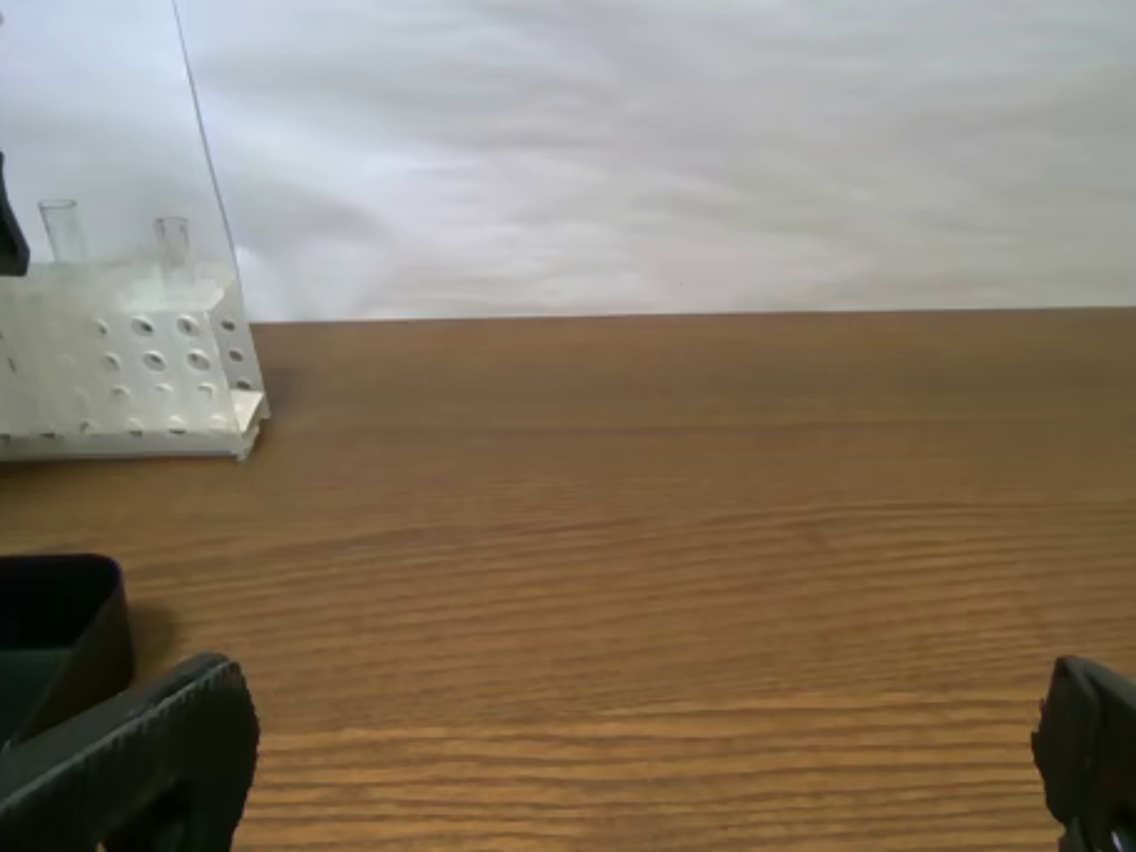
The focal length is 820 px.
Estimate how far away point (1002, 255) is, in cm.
64.4
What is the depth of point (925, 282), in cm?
65.1
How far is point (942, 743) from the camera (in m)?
0.30
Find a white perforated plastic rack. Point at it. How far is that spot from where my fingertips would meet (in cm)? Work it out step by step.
Where the fingertips would meet: at (652, 697), depth ≈ 9.8 cm
White perforated plastic rack: at (80, 359), depth ≈ 41.4 cm
Forward = object depth - fingertip depth = 41.4 - 9.8 = 31.6 cm
Right of the fingertips ≈ -29.2 cm
Down from the fingertips ≈ -7.9 cm
Total distance = √(forward² + right² + down²) = √(31.6² + (-29.2)² + (-7.9)²) = 43.7 cm
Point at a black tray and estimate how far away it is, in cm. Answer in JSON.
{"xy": [3, 624], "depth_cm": 31.7}
